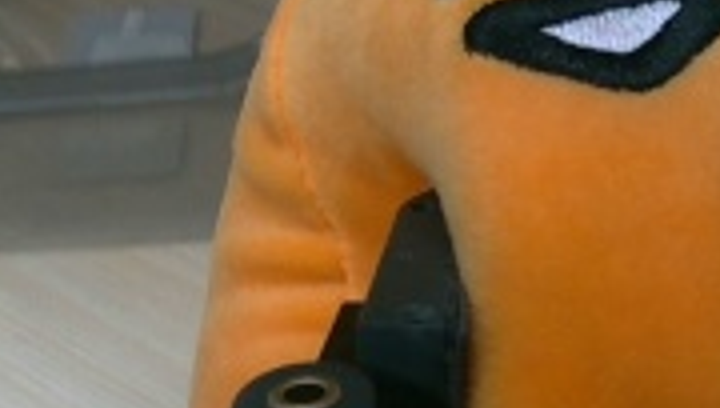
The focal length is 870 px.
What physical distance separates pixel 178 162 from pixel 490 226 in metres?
0.174

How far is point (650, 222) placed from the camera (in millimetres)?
75

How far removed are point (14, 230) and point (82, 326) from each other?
38 mm

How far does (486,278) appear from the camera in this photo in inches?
3.08

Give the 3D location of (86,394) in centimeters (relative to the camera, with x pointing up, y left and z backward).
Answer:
(-6.2, 8.7, -30.4)

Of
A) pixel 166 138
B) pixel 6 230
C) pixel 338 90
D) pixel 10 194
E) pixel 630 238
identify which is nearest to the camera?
pixel 630 238

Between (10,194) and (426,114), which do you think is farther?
(10,194)

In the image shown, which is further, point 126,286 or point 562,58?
point 126,286

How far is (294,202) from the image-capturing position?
0.113m

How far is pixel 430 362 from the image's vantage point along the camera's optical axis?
0.073 metres

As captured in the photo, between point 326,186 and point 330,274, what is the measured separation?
0.49 inches

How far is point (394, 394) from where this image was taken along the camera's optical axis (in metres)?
0.075

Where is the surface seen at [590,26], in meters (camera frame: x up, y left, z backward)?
(0.017, -0.022, -0.082)

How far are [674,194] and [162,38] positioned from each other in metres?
0.303

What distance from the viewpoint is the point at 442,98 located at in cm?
8.6

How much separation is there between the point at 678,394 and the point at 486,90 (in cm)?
3.3

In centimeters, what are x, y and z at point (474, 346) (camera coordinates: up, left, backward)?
(-1.3, -1.0, -7.8)

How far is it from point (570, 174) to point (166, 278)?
0.829 ft

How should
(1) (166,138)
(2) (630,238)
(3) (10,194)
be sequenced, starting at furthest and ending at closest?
1. (3) (10,194)
2. (1) (166,138)
3. (2) (630,238)

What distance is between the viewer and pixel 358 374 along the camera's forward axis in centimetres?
7.4

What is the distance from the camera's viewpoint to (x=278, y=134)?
11.4 centimetres

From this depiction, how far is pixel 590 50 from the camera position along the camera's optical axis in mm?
81
